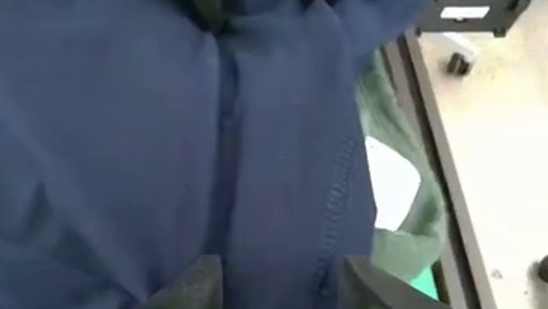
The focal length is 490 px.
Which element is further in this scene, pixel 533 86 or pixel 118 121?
pixel 533 86

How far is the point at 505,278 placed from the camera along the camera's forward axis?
1.087m

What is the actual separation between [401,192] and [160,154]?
0.073 m

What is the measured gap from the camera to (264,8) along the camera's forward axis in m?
0.165

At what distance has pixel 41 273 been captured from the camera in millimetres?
108

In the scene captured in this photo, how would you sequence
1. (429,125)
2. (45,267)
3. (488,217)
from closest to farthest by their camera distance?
(45,267) < (429,125) < (488,217)

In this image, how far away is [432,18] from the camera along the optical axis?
513 millimetres

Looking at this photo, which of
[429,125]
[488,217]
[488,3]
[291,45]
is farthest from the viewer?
[488,217]

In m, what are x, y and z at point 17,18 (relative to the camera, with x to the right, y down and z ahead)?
(-0.068, -0.036, 0.125)

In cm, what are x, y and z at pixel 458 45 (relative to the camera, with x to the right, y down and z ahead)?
(46.9, -27.6, 133.7)

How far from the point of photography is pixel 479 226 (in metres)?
1.140

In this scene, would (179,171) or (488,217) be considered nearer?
(179,171)

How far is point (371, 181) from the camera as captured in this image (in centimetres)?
12.5

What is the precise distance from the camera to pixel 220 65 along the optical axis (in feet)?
0.436

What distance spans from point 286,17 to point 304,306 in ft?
0.291

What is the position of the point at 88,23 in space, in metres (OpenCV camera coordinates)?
(-0.051, -0.035, 0.130)

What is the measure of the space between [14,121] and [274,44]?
7.3cm

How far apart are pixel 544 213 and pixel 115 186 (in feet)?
4.122

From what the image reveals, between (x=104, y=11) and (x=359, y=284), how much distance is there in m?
0.099

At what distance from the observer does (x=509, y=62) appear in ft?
4.592

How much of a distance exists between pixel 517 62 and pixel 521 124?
0.665 feet

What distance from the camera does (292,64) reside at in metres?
0.135
